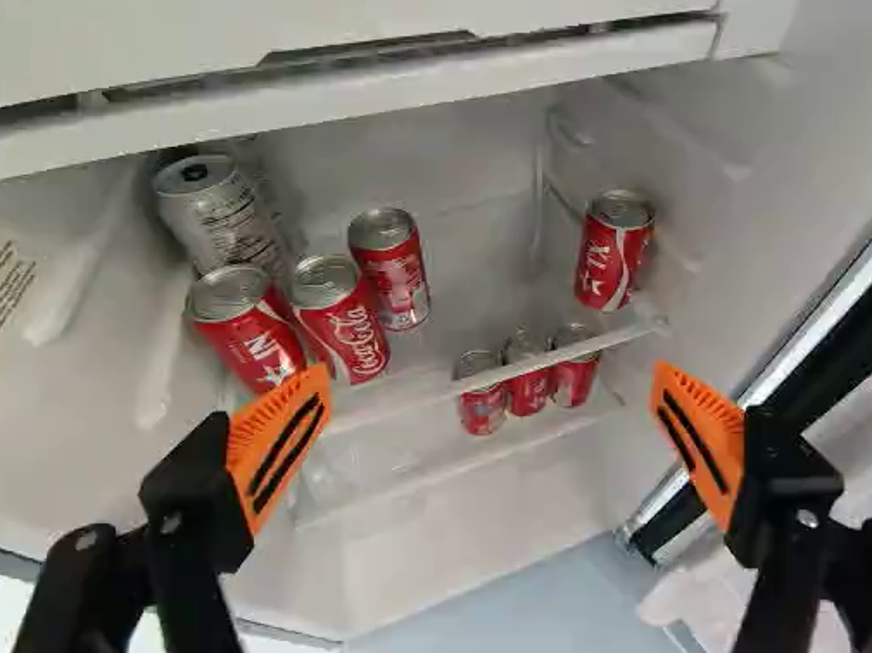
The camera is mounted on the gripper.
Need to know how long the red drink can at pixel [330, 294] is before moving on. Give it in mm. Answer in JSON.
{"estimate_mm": 107}
